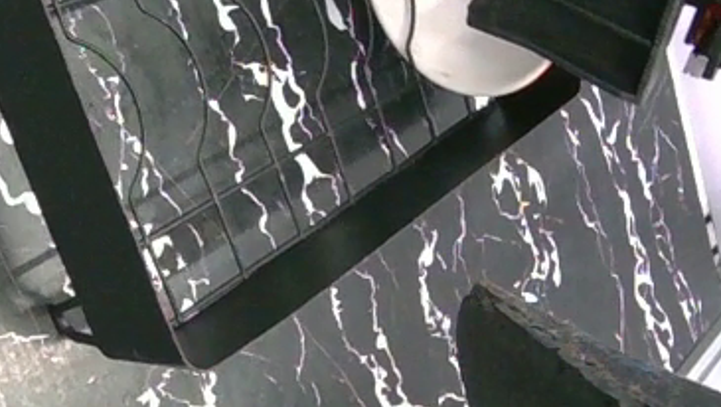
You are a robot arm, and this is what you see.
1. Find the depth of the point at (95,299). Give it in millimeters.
273 mm
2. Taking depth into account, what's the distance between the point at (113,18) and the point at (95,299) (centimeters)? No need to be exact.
12 cm
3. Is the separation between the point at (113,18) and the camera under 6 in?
no
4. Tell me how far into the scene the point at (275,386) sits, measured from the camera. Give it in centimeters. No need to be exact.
38 cm
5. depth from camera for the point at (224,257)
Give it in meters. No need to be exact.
0.36 m
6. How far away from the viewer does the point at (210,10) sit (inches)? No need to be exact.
14 in
